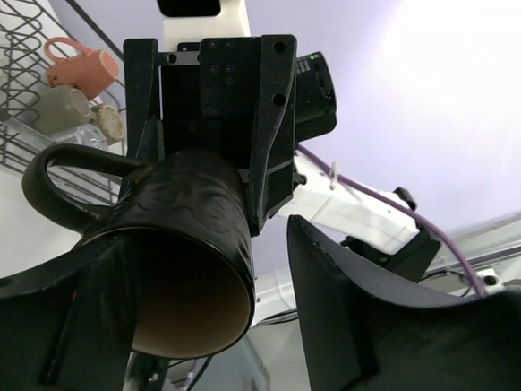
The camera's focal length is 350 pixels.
To line the gripper up with the pink cup @ (x=89, y=72), it needs to move 20 cm to the left.
The gripper's remaining advance to be level with the pink cup @ (x=89, y=72) is 35 cm.
From the end effector fingertips to the dark cup @ (x=182, y=207) it is 3 cm.
